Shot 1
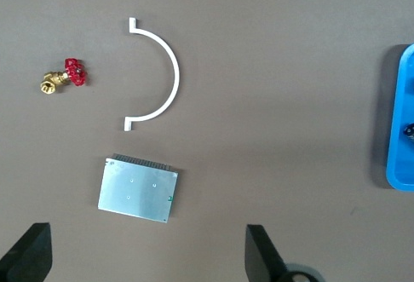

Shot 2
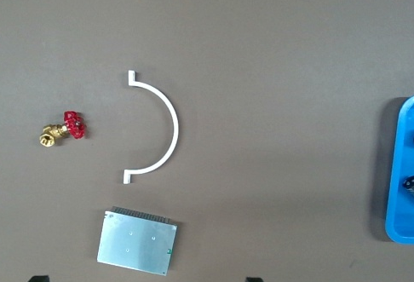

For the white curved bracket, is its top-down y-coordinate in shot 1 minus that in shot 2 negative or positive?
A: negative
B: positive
A
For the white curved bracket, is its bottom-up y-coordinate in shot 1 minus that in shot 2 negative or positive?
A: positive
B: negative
A
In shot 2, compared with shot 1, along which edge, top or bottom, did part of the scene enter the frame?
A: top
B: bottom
A
